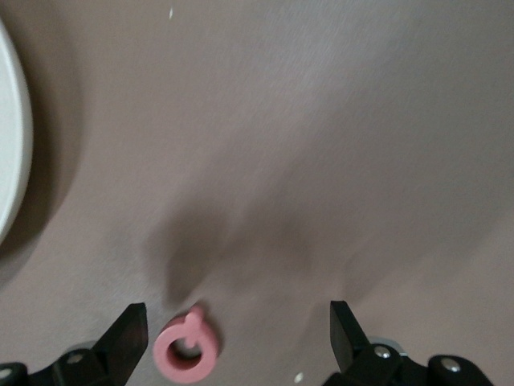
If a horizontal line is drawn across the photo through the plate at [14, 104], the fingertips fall below it.
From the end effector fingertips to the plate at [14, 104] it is 0.140 m.
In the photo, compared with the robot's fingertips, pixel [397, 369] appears lower.
